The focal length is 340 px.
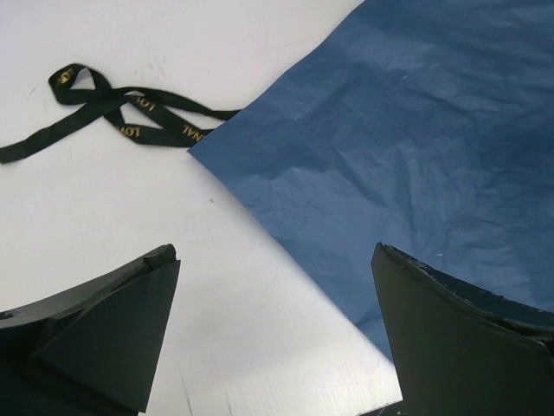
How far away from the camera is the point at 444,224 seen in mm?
390

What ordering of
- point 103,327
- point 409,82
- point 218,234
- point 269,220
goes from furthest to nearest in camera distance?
point 409,82
point 218,234
point 269,220
point 103,327

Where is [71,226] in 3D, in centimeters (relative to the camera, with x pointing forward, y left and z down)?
(40.4, 24.9, 1.6)

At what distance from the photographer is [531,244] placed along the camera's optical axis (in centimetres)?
38.3

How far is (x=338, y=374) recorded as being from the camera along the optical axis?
0.363m

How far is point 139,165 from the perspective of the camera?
41.7 centimetres

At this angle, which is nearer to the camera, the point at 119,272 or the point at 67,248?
the point at 119,272

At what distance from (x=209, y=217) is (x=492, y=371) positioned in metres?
0.358

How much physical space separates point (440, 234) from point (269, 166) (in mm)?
210

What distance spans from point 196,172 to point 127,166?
87 mm

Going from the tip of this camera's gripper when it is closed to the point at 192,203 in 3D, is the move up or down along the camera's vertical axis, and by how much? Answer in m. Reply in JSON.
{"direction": "up", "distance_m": 0.030}

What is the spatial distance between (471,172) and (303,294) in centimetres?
24.6

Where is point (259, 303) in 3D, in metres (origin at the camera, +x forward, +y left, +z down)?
(0.380, 0.022, 0.101)

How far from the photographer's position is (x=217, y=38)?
0.451 m

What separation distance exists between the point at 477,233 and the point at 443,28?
272 mm

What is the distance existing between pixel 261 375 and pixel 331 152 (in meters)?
0.263

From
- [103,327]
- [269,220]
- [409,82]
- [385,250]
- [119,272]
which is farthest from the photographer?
[409,82]

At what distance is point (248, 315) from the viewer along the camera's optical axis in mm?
378

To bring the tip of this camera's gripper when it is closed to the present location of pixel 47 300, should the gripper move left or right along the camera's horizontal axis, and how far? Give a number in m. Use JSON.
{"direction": "left", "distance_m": 0.058}

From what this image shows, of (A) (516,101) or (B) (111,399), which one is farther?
(A) (516,101)

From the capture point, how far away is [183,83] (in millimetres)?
439

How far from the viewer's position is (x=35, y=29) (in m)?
0.461

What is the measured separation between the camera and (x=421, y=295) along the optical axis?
3.94 inches

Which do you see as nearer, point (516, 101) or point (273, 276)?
point (273, 276)

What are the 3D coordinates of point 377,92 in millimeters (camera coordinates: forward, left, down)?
(425, -124, -152)

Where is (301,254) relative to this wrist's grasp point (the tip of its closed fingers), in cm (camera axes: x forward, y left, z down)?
(22.2, -2.6, 2.7)

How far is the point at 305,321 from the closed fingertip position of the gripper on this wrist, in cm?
24.9
